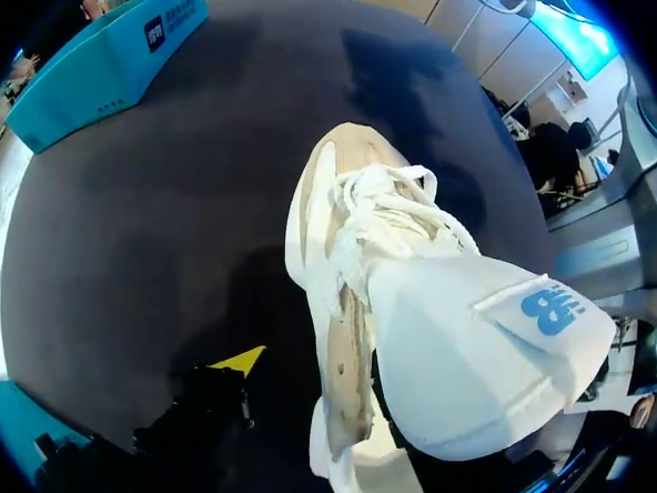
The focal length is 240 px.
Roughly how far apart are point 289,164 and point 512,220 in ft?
0.969

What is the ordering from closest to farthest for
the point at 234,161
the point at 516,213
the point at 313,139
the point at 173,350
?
the point at 173,350 < the point at 234,161 < the point at 313,139 < the point at 516,213

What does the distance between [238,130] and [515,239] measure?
35.8cm

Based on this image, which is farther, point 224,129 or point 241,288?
point 224,129

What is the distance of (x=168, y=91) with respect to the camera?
20.2 centimetres

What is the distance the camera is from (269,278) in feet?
0.557

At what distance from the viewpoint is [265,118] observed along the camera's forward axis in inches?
8.30

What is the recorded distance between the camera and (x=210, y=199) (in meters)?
0.177

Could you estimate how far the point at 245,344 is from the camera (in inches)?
6.01

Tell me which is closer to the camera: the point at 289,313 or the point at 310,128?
the point at 289,313

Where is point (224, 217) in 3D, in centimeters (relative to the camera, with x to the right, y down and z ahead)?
(-8.3, -2.5, 17.5)

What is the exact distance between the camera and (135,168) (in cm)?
16.9

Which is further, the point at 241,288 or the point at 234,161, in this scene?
the point at 234,161

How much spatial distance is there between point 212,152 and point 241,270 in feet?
0.385

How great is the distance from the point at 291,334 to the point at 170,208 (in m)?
0.147

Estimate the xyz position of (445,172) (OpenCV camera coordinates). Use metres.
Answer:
(0.135, -0.087, 0.239)

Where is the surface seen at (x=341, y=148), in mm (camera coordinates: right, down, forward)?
(8, -61, 136)

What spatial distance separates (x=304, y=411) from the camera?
5.74 inches

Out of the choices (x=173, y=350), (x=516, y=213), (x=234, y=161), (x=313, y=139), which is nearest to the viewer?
(x=173, y=350)

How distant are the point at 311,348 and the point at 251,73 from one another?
31.8 cm

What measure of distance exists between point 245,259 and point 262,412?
120 mm

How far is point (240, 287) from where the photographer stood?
6.44 inches

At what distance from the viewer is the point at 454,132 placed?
0.883 feet
